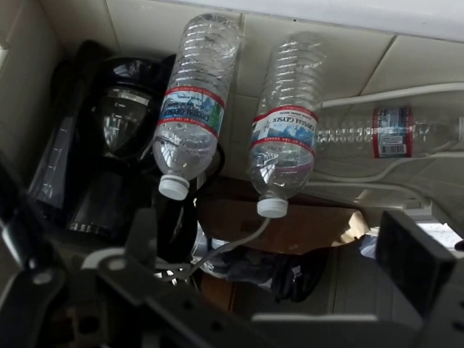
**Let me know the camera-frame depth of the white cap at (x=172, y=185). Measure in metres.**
Its depth is about 0.392 metres.

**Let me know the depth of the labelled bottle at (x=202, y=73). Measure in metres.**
Its depth is about 0.413 metres.

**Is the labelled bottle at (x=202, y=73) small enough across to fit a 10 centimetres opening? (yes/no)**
yes

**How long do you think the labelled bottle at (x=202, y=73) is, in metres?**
That's around 0.201 metres.

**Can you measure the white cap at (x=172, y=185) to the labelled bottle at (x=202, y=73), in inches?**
approx 4.6 inches

